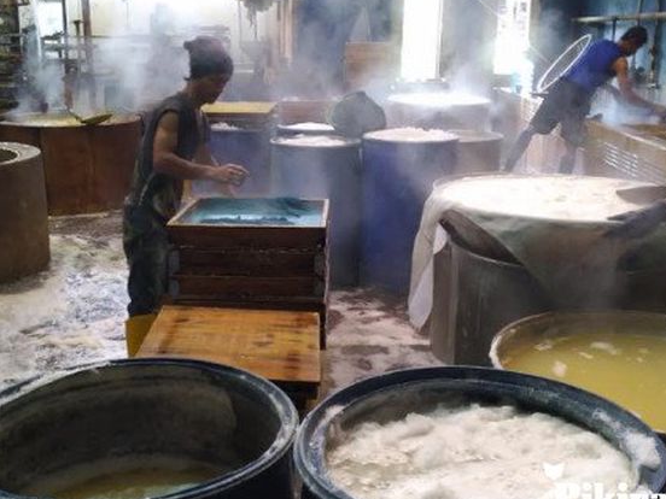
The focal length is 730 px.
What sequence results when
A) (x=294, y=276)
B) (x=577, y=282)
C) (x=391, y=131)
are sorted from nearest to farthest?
(x=577, y=282) → (x=294, y=276) → (x=391, y=131)

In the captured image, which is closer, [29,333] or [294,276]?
[294,276]

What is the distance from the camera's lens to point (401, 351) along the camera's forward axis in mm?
5819

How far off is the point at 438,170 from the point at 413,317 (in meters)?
1.72

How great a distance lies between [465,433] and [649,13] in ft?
38.4

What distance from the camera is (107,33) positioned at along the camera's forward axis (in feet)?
107

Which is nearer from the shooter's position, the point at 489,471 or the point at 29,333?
the point at 489,471

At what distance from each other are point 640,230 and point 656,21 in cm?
975

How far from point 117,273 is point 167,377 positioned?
5604 millimetres

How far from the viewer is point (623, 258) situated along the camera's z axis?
370 cm

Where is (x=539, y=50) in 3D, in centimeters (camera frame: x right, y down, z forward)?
(447, -431, 1555)

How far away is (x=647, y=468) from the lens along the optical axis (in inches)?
68.4

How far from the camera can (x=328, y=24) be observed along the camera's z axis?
610 inches

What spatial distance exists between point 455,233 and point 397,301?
9.10 ft

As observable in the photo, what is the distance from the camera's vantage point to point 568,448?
195 centimetres

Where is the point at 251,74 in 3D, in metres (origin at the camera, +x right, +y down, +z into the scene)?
(-2.42, -5.21, 21.41)

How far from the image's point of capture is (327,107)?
917 cm

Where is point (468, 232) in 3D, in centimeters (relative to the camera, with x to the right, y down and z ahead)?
(75, -10, 400)

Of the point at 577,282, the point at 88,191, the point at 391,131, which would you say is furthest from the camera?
the point at 88,191

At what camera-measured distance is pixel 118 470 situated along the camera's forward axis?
2.26m

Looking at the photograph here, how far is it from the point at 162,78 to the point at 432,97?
1401 centimetres

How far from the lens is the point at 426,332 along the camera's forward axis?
6.06 m
